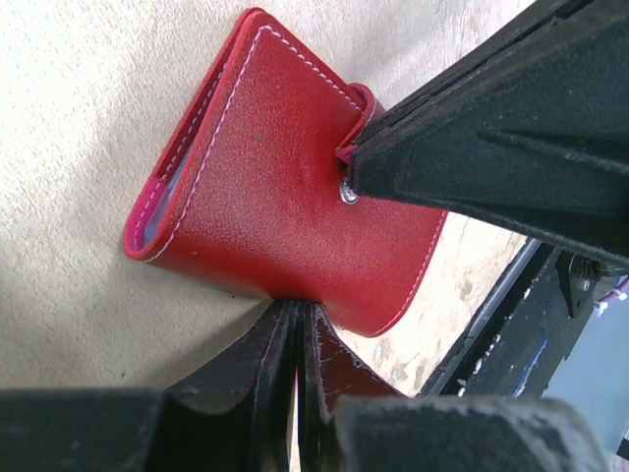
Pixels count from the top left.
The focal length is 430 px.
Q1. What depth does the camera see point 410,132 at? No need to be exact.
A1. Roughly 10cm.

Q2. Please tell me whether point 413,29 or point 93,129 is farther from the camera.
A2. That's point 413,29.

Q3. How far is point 399,303 from where the picture was taken? No need to be exact.
A3. Estimated at 16cm.

Q4. Point 202,415 is how far from the camera? No need to be exact.
A4. Approximately 4cm.

